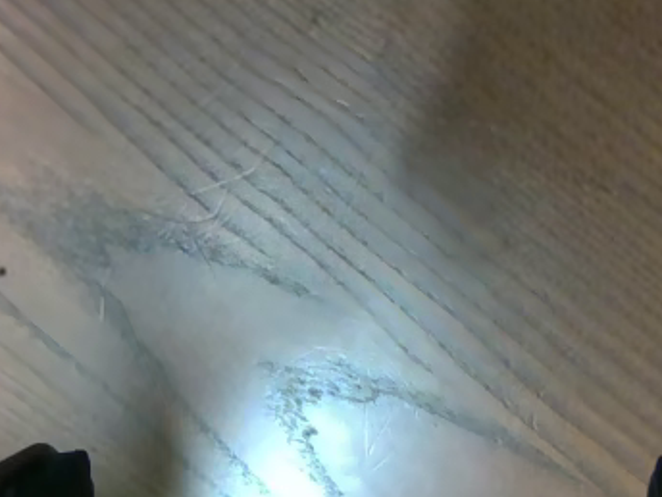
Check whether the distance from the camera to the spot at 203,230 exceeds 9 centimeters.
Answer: yes
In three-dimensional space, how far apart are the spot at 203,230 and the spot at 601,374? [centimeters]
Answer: 13.6 centimeters
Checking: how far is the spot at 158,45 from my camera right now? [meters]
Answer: 0.194 meters
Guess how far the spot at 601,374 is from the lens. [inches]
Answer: 7.5 inches
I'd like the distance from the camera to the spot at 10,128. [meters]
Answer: 0.211 meters
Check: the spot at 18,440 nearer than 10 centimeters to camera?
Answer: no
